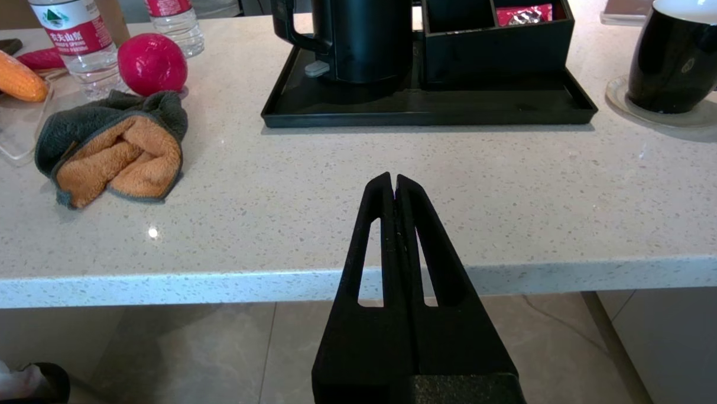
Tell me the distance between the camera and the kettle at [360, 35]. [inches]
Answer:
18.8
Let me know the depth of the spot at [675, 70]. [inches]
Answer:
15.3
how far between the spot at [207, 84] and the kettle at [360, 35]
[inches]
Answer:
9.5
